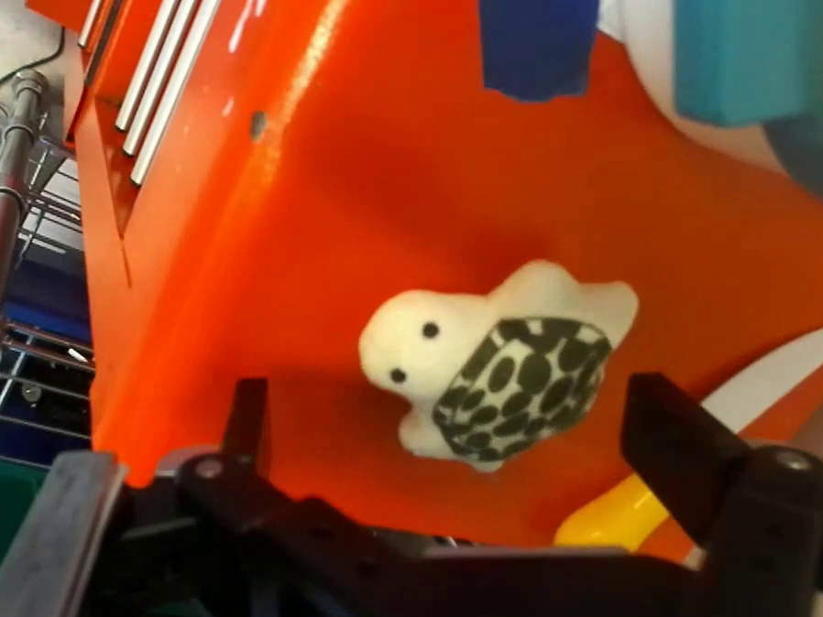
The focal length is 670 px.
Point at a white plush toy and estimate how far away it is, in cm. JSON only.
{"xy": [425, 343], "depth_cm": 17.1}
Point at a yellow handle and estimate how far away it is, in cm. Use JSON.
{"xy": [609, 516], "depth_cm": 23.3}
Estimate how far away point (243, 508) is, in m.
0.104
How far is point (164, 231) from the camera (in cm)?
17.8
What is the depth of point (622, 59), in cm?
15.3
